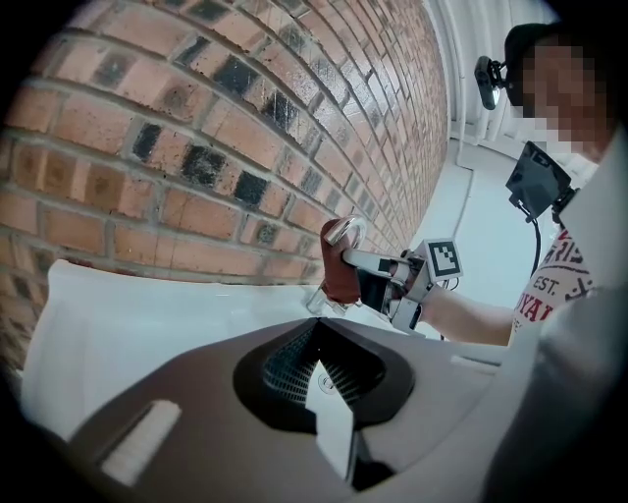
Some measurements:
Input: Locate a dark red cloth with one point.
Output: <340, 267>
Input: Looking at this photo, what's the depth of the spot at pixel <328, 237>? Round it.
Output: 24 cm
